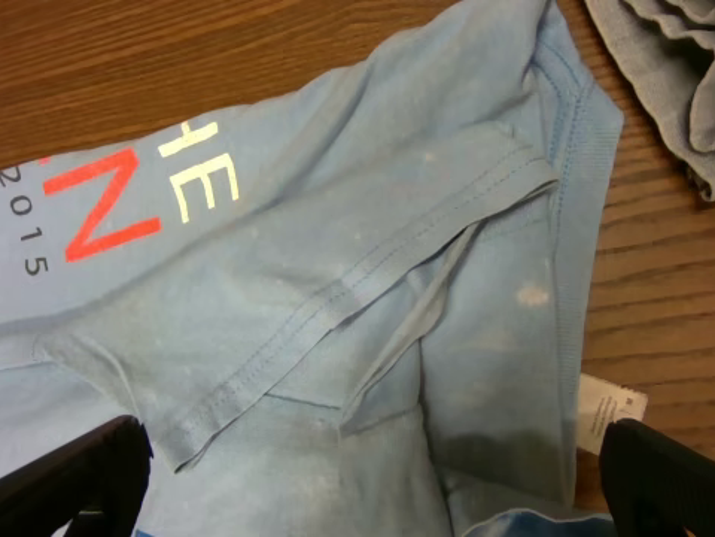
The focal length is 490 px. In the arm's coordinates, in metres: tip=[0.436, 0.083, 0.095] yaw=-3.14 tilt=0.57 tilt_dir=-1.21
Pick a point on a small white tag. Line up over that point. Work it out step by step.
Small white tag: at (608, 403)
Spot straight below the gripper: (425, 384)
Offset right in the image ≈ 0.066 m
Offset up in the image ≈ -0.006 m
Image right, in the arm's axes = (cos(yaw), sin(yaw)) = (cos(-3.14), sin(-3.14)) = (-1.000, -0.002)
Image up, in the arm's axes = (-sin(yaw), cos(yaw)) = (0.002, -1.000)
Move = offset right · image right + offset up · image up = 0.066 · (-1.000, -0.002) + (-0.006) · (0.002, -1.000) = (-0.066, 0.006) m
Goal = tip + move = (0.436, 0.083) + (-0.066, 0.006) = (0.370, 0.089) m
Distance to move = √((-0.066)² + 0.006²) = 0.066 m
Already lined up (within 0.02 m)? 0.066 ≥ 0.02, so no
